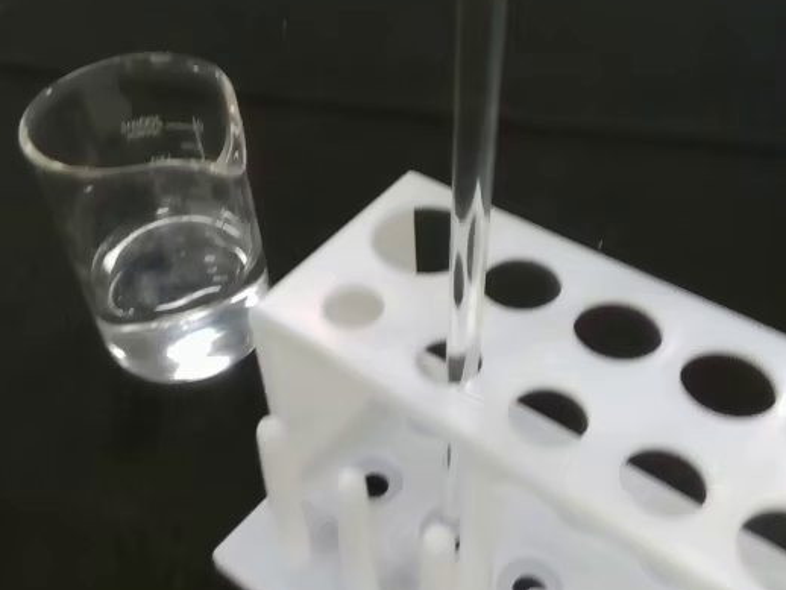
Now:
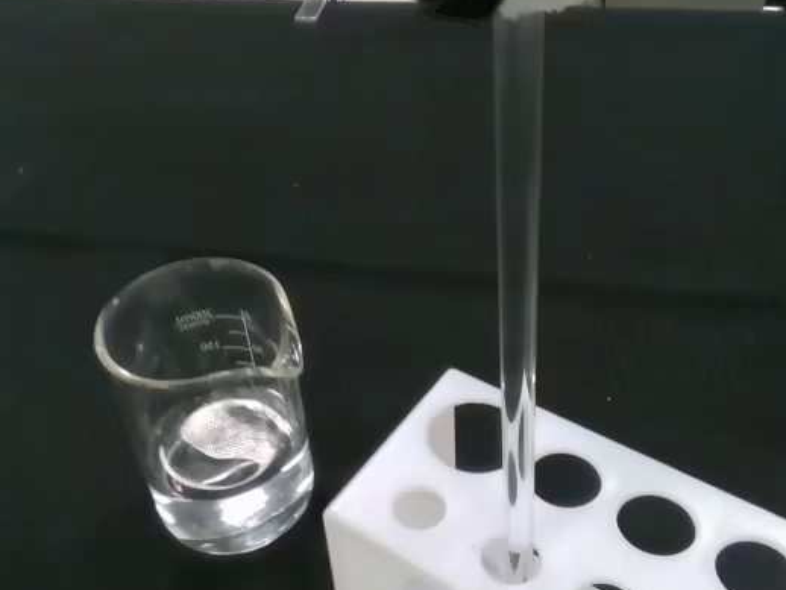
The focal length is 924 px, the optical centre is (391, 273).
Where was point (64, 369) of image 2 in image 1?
[22, 198]
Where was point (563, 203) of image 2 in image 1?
[572, 50]
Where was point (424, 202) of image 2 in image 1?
[420, 46]
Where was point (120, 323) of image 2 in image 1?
[53, 118]
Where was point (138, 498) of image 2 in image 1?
[83, 323]
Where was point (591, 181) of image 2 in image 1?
[604, 28]
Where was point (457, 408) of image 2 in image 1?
[417, 214]
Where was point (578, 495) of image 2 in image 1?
[535, 300]
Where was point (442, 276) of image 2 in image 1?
[432, 120]
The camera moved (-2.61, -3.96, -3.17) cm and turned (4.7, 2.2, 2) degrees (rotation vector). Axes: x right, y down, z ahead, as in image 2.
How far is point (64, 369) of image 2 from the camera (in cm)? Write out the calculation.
In image 1: (22, 198)
Lens distortion: small
Corrected for the turn = (22, 198) rotated by (-4.7, -2.2, -2) degrees = (-20, 287)
Shift in x = -20 - 64 = -84 px
Pixels from centre = -20 - 391 = -411 px
Depth = (focal length * move right - pixels from centre * move ahead) / shift = (924 * (-2.61) - (-411) * (-3.17)) / (-84) = (-2411.64 - 1302.87) / (-84) = -3714.51 / (-84) = 44.2 cm
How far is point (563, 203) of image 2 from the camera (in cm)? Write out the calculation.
In image 1: (572, 50)
Lens distortion: small
Corrected for the turn = (572, 50) rotated by (-4.7, -2.2, -2) degrees = (526, 125)
Shift in y = 125 - 203 = -78 px
Pixels from centre = 125 - 273 = -148 px
Depth = (focal length * move down - pixels from centre * move ahead) / shift = (924 * (-3.96) - (-148) * (-3.17)) / (-78) = (-3659.04 - 469.16) / (-78) = -4128.2 / (-78) = 52.9 cm
